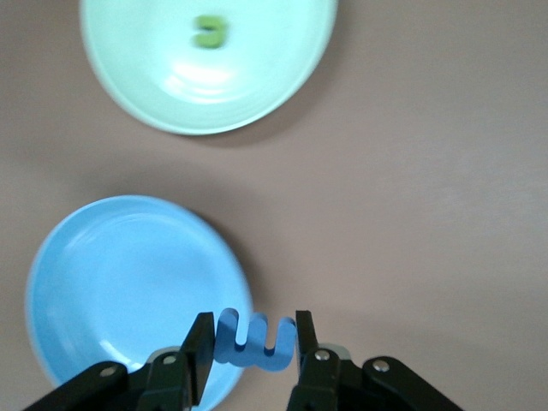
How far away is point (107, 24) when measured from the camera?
266 mm

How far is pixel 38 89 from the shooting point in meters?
0.301

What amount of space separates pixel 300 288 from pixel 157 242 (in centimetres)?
13.1

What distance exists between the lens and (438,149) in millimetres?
256

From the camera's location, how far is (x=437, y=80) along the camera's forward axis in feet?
0.829

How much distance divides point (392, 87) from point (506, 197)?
0.122 m

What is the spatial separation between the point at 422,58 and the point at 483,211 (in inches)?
5.03

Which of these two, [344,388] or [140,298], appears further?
[140,298]

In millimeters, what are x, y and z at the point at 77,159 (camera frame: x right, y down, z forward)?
(-181, -43, 300)

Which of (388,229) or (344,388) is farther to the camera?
(388,229)

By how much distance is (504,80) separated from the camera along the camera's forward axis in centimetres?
24.7

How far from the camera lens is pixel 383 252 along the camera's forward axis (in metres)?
0.266

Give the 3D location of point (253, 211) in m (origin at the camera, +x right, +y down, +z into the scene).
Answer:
(-0.018, 0.004, 0.279)

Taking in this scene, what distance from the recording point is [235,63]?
27.0 cm

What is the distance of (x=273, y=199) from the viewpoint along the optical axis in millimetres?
276

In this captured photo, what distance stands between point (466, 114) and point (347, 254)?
0.466 feet

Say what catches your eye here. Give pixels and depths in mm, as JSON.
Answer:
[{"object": "blue letter", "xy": [254, 342], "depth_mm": 150}, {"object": "plate", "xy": [256, 93], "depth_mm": 265}]
